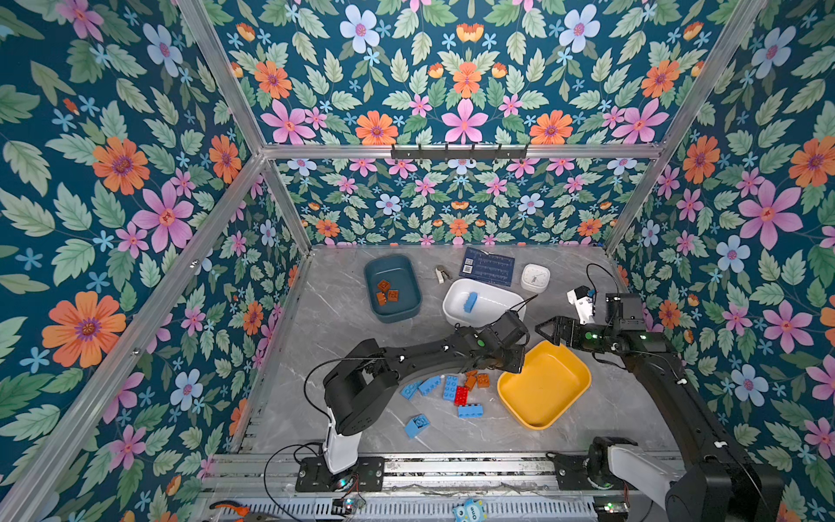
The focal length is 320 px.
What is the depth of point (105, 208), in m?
0.536
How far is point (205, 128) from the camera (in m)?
0.755
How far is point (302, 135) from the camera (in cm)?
92.3
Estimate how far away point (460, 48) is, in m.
0.749
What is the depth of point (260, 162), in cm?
93.7
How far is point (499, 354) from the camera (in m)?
0.697
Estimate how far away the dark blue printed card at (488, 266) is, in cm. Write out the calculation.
Edges: (463, 260), (512, 272)
True span ≈ 18.1 cm
Span in pixels = √((512 − 463)² + (272 − 260)²) = 50 px
Depth = focal length × true span ÷ span in pixels = 320 × 18.1 ÷ 50 = 115.8 cm
